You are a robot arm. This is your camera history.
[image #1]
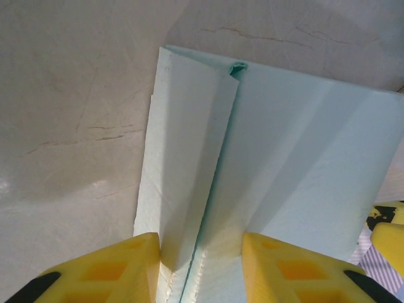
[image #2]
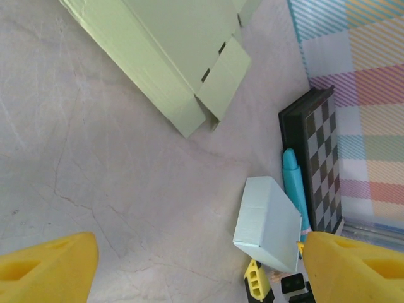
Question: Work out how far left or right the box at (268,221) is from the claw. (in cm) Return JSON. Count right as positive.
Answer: {"right_cm": 9.7}

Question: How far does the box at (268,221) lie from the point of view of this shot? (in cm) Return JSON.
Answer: {"estimate_cm": 34.2}

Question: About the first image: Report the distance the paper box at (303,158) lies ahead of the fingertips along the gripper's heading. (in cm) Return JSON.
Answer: {"estimate_cm": 2.3}

